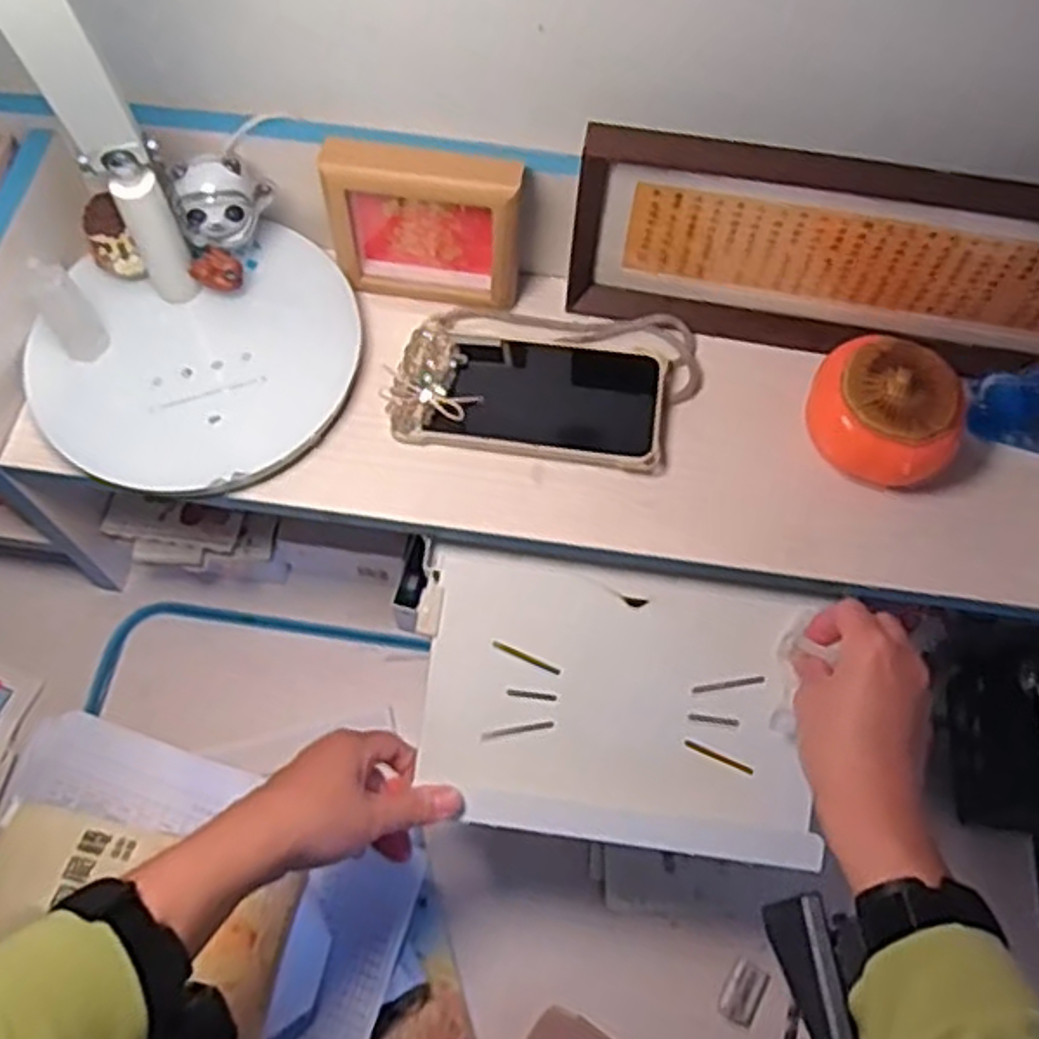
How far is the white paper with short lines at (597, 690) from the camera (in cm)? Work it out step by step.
Edge pixels: (418, 746), (811, 800)
Actual size ≈ 23.6 cm
Size in the image = √((811 − 418)² + (800 − 746)²) = 397 px
Focal length ≈ 970 px
Depth = focal length × actual size / size in the image = 970 × 23.6 / 397 = 57.7 cm
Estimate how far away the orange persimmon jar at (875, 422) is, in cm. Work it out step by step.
Edge pixels: (804, 412), (966, 412)
Actual size ≈ 9.8 cm
Size in the image = 966 − 804 = 162 px
Depth = focal length × actual size / size in the image = 970 × 9.8 / 162 = 58.7 cm
